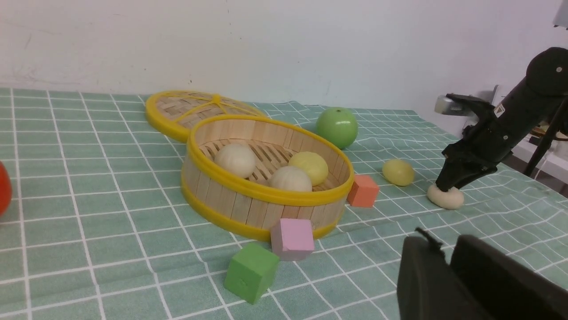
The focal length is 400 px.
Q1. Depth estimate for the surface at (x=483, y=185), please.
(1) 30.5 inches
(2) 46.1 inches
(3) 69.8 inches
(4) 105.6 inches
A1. (1)

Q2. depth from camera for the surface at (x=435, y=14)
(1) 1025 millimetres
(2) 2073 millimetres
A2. (1)

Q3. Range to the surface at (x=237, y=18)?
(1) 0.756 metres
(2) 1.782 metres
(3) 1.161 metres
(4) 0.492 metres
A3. (1)

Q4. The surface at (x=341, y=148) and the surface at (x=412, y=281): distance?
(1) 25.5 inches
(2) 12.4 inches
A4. (1)

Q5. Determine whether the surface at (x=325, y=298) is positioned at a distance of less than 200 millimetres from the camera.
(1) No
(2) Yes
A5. (1)

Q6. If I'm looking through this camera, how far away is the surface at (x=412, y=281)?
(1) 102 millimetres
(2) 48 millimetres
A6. (1)

